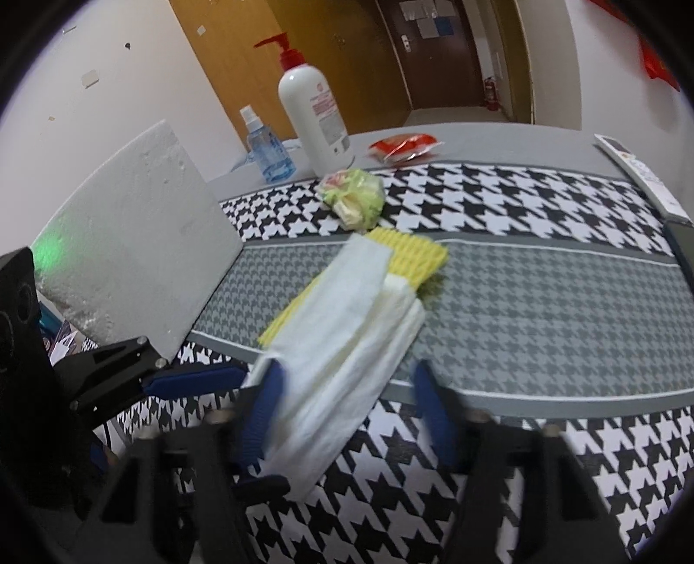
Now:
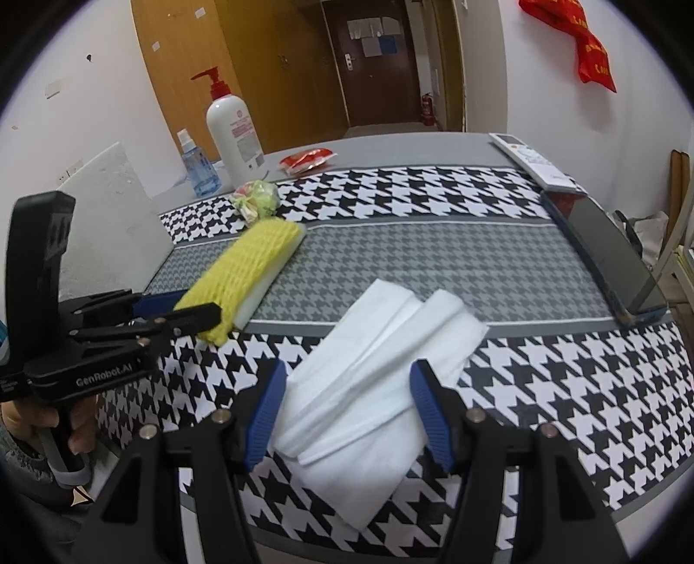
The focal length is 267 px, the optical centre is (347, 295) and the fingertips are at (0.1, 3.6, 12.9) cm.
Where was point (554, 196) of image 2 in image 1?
[676, 228]
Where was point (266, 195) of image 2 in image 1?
[370, 190]
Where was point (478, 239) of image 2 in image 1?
[623, 280]
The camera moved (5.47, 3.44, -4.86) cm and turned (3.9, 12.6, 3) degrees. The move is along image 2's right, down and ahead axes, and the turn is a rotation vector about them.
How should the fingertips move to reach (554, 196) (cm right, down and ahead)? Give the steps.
Match in image 1: (676, 228)
Lens distortion: too large to triangulate
Depth by eye ≈ 19.8 cm
Right of the camera ≈ 21.2 cm
Down from the camera ≈ -10.1 cm
From the fingertips = (right, down, depth) − fingertips = (21.2, -10.1, 19.8) − (0.1, 3.6, 12.9) = (21.1, -13.7, 6.9) cm
Is that point where the fingertips would close? no
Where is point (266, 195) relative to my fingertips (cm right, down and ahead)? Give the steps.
Match in image 1: (370, 190)
Lens distortion: too large to triangulate
Depth by eye ≈ 25.6 cm
Right of the camera ≈ -8.5 cm
Down from the camera ≈ -10.5 cm
From the fingertips = (right, down, depth) − fingertips = (-8.5, -10.5, 25.6) − (0.1, 3.6, 12.9) = (-8.6, -14.1, 12.7) cm
Is that point where the fingertips would close? no
